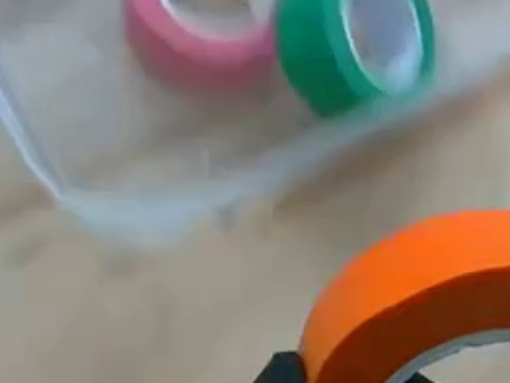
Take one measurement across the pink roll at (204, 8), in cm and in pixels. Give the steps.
True span: about 5.2 cm
Endpoints: (125, 8), (273, 8)
Span in pixels = 273 - 125 = 148 px
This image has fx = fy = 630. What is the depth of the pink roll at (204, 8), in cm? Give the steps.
Depth = focal length * true span / span in pixels = 630 * 5.2 / 148 = 22.1 cm
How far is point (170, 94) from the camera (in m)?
0.242
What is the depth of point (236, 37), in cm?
22.2
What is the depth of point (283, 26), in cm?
22.2
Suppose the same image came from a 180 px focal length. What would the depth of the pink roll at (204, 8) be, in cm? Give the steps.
Depth = focal length * true span / span in pixels = 180 * 5.2 / 148 = 6.3 cm
